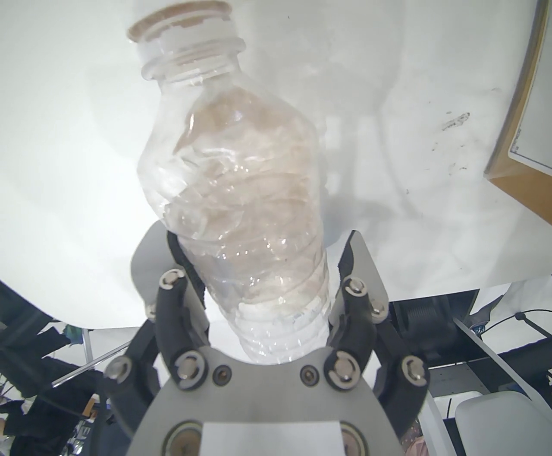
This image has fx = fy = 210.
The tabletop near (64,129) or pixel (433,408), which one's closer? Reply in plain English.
It's the tabletop near (64,129).
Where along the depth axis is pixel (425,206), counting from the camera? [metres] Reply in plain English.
I'd say 0.119m.
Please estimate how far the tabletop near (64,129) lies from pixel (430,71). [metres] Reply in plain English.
Best guess: 0.183m.
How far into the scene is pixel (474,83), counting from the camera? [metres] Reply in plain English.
Looks like 0.079m.
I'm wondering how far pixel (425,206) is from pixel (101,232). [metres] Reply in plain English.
It comes to 0.222m.
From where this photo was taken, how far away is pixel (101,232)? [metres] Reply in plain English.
Somewhere near 0.151m.
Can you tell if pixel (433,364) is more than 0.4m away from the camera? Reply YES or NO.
YES
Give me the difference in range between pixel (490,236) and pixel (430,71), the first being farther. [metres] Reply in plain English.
The gap is 0.048m.
